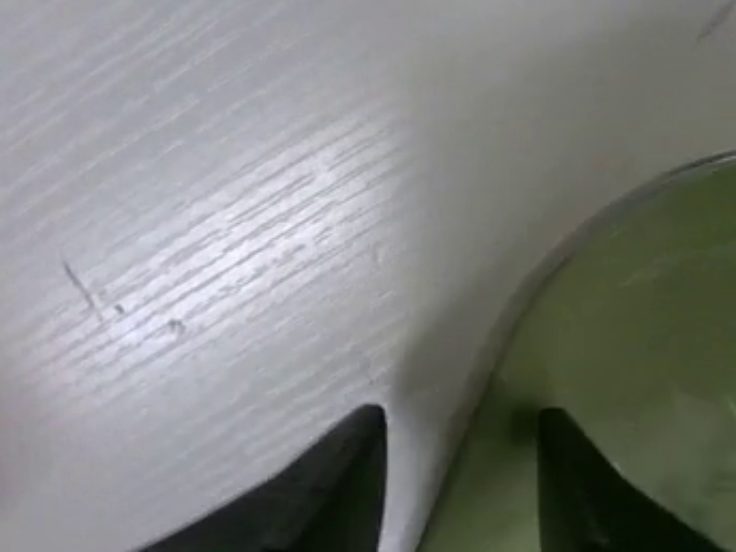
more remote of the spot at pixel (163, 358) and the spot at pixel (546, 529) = the spot at pixel (163, 358)
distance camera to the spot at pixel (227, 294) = 6.2 inches
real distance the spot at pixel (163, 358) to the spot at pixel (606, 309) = 3.3 inches
